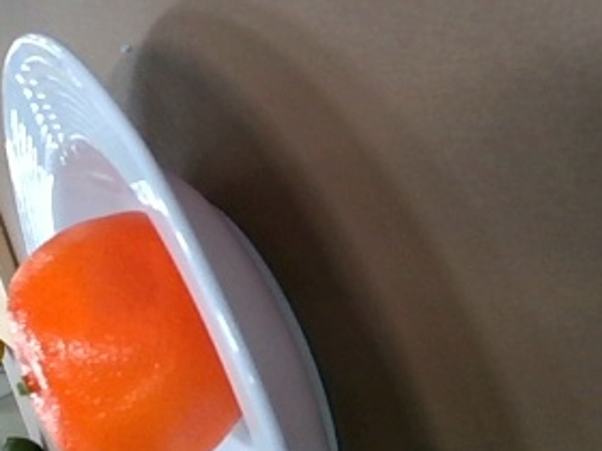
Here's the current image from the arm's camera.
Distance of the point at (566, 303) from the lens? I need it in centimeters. 12.1cm
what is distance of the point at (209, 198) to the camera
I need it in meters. 0.233m
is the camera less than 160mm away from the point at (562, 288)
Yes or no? yes
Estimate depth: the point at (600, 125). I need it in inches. 4.1in
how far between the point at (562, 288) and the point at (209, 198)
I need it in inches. 5.1in
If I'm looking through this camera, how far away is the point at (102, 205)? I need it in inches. 10.3in
